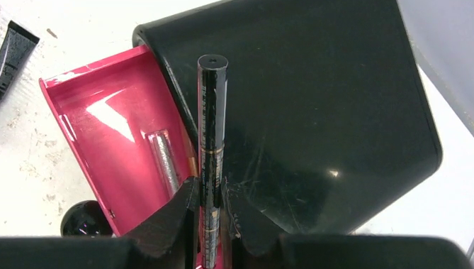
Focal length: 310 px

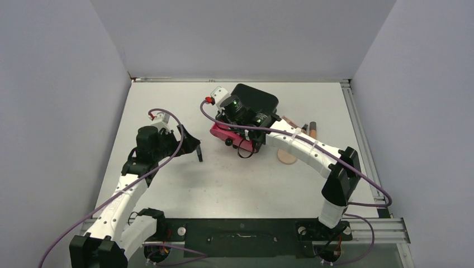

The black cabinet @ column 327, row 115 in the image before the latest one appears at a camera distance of 21.1 centimeters.
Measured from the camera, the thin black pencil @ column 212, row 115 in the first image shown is 10.9 centimeters away.
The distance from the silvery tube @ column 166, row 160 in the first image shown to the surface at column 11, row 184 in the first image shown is 19.2 centimeters.
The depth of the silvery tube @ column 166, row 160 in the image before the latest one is 20.6 centimeters.
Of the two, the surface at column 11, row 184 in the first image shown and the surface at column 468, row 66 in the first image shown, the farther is the surface at column 468, row 66 in the first image shown.
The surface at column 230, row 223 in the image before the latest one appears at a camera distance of 8.6 centimeters.
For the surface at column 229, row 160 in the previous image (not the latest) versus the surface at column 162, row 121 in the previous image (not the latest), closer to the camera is the surface at column 229, row 160 in the previous image (not the latest).
